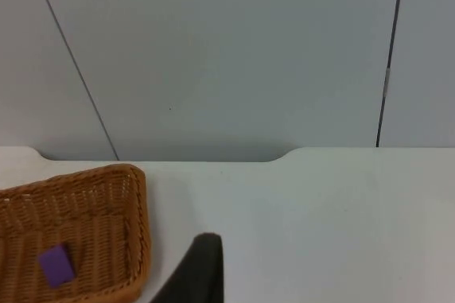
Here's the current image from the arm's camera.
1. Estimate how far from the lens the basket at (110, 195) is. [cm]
Roughly 65.5 centimeters
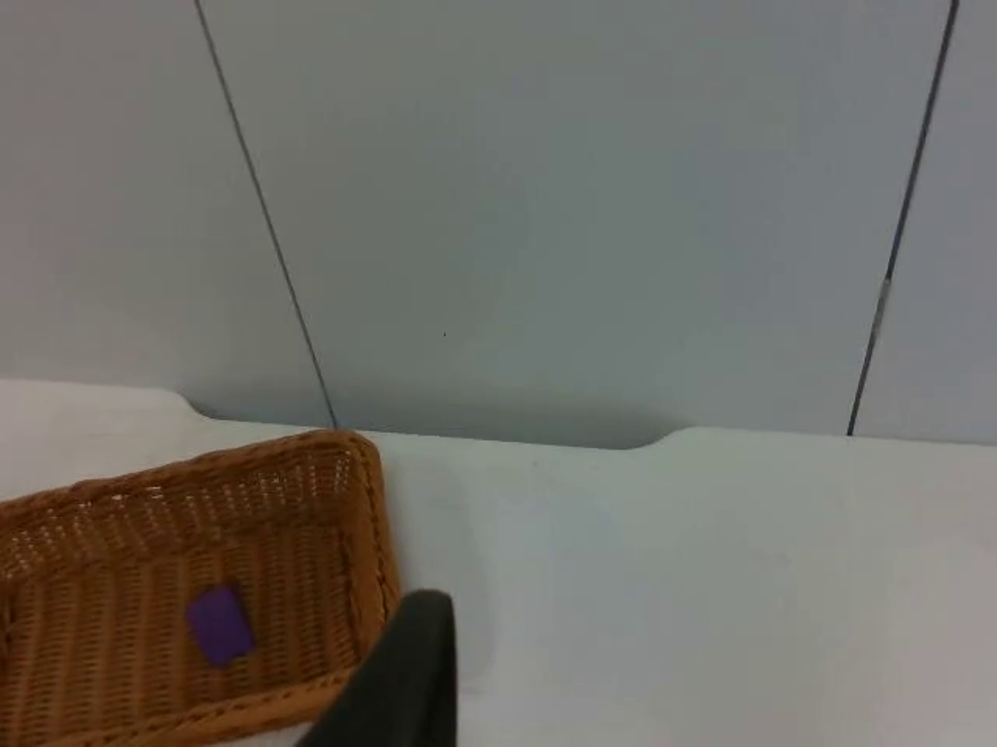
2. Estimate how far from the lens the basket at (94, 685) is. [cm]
Roughly 60.5 centimeters
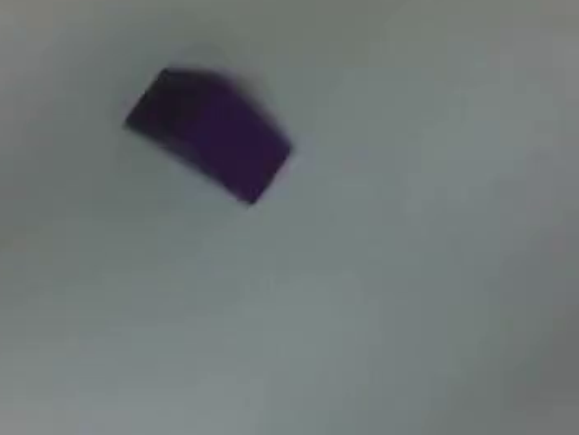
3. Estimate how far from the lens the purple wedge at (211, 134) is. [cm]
Roughly 34.7 centimeters
